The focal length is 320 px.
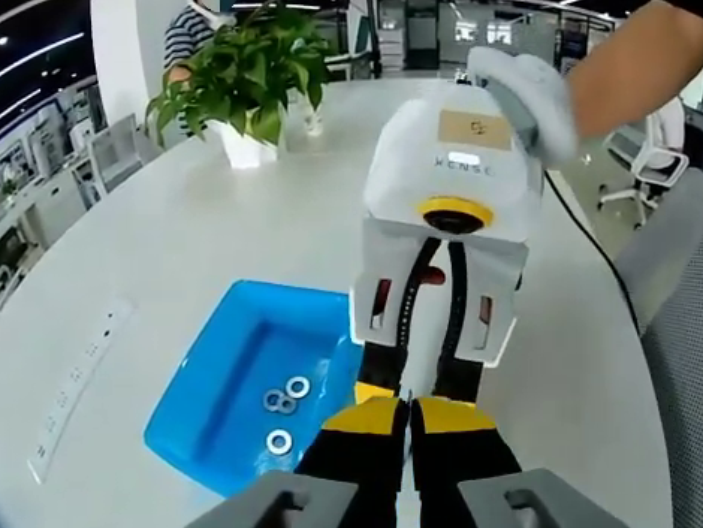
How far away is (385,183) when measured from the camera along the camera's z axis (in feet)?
0.356

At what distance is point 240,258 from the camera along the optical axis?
390 millimetres

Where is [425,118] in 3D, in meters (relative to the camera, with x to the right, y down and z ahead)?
(0.024, -0.051, 0.100)

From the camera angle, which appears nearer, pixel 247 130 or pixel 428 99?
pixel 428 99

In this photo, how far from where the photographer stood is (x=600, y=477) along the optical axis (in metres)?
0.130

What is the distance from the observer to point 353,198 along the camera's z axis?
0.466 metres

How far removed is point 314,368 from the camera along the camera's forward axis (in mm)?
251

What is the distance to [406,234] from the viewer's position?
158 millimetres

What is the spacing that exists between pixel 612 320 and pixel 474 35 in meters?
6.093

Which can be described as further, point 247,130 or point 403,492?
point 247,130

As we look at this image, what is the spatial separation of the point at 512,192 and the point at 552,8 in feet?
20.612

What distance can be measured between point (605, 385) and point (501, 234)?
19.4 cm

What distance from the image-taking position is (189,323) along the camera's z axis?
311 mm

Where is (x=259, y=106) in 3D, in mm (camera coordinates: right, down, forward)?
(-176, -278, 506)

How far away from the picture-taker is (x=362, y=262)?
165mm

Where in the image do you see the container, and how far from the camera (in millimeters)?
(228, 391), 240 millimeters

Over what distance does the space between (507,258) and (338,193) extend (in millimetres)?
369

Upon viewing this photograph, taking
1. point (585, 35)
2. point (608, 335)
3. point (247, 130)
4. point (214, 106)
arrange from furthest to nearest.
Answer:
1. point (585, 35)
2. point (247, 130)
3. point (214, 106)
4. point (608, 335)
